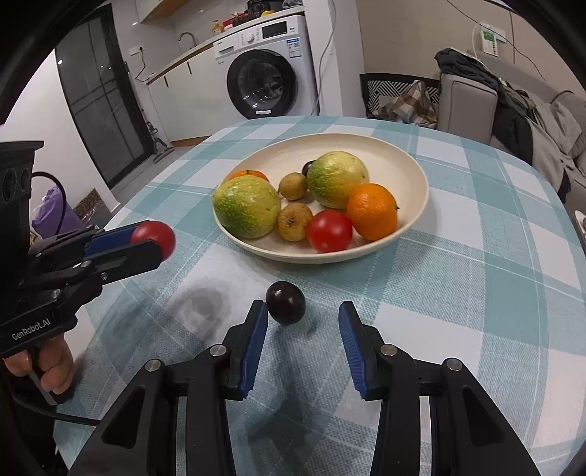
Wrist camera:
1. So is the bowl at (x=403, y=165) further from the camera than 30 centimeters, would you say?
no
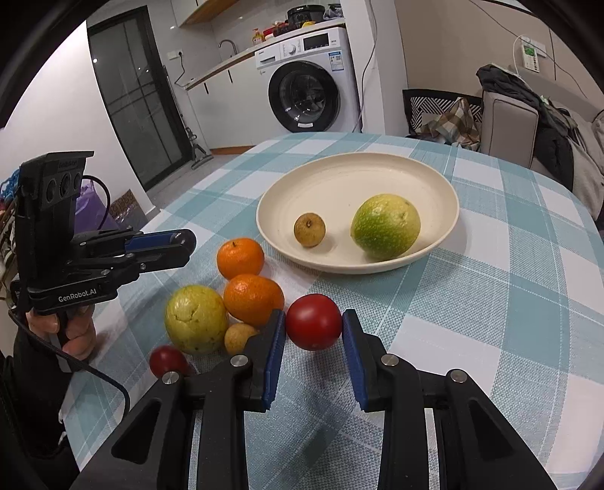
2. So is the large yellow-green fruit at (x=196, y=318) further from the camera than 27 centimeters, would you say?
no
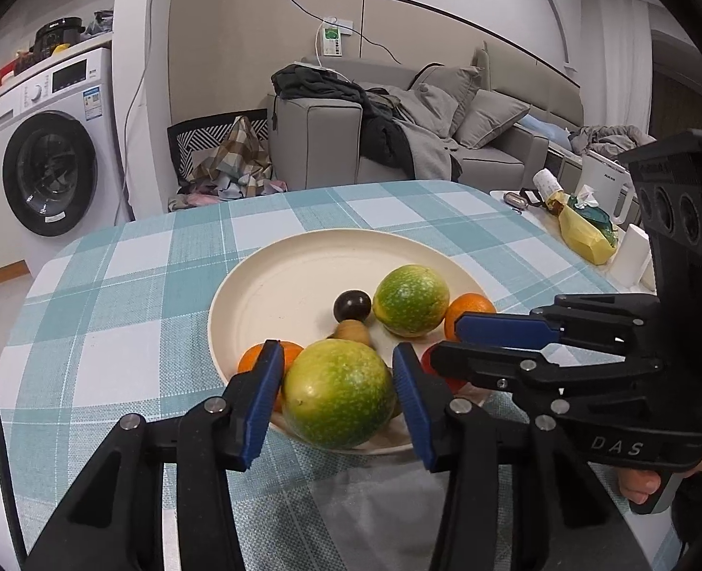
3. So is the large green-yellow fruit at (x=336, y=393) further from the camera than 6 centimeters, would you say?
yes
